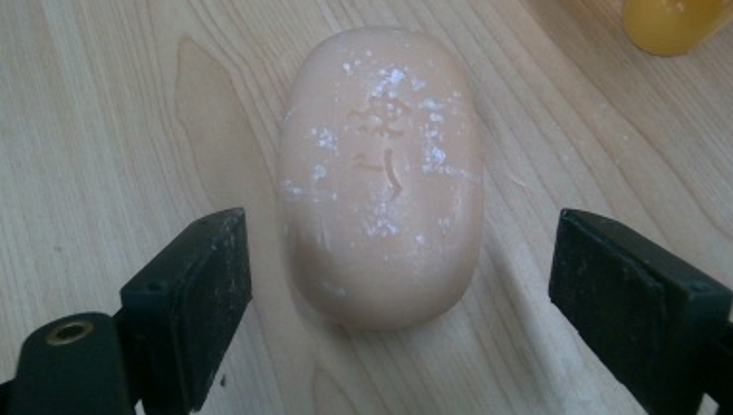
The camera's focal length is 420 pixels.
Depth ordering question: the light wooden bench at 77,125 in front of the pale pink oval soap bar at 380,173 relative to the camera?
no
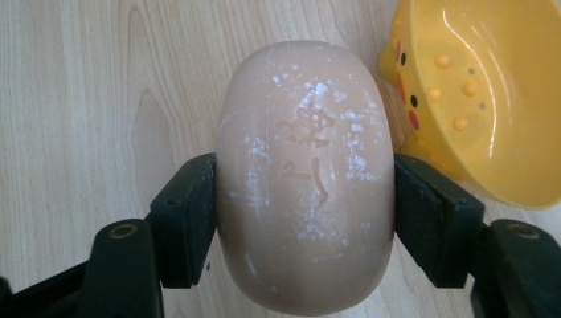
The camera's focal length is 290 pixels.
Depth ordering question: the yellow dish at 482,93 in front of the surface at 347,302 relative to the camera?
no
